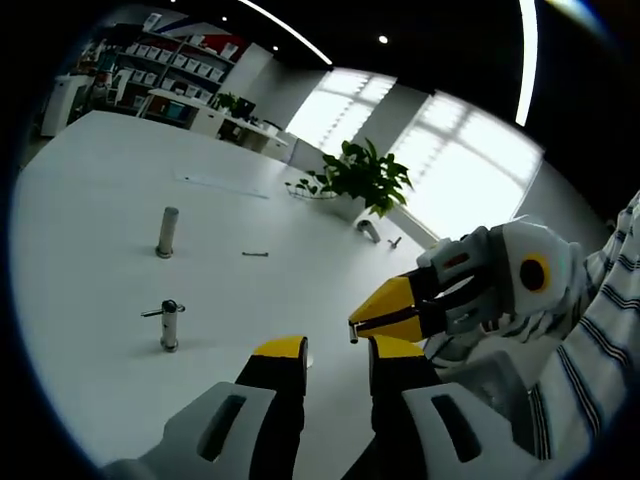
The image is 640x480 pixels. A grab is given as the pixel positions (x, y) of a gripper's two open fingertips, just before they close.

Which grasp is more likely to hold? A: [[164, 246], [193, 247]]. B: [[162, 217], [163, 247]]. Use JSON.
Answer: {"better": "B", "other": "misses"}

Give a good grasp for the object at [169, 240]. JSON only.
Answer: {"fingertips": [[153, 226], [181, 237]]}

